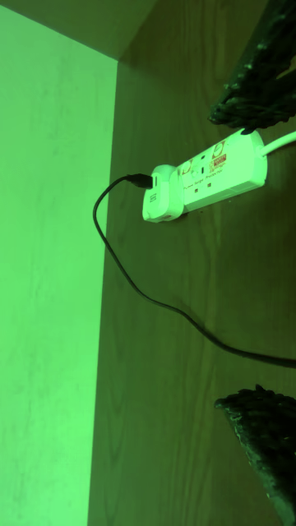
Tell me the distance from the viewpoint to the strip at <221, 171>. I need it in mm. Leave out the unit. 290
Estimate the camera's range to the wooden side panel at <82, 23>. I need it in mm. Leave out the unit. 561
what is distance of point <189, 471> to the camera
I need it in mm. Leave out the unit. 332
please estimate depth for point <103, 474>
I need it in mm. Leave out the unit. 534
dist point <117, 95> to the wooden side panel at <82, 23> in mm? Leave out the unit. 145
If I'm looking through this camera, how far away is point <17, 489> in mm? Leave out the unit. 508
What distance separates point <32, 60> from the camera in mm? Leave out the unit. 559
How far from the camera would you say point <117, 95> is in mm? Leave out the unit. 642
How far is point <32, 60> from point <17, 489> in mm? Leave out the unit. 866
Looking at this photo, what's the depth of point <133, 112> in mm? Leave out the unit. 556
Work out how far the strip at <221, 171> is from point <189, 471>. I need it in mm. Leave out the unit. 365
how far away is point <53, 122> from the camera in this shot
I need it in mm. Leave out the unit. 577
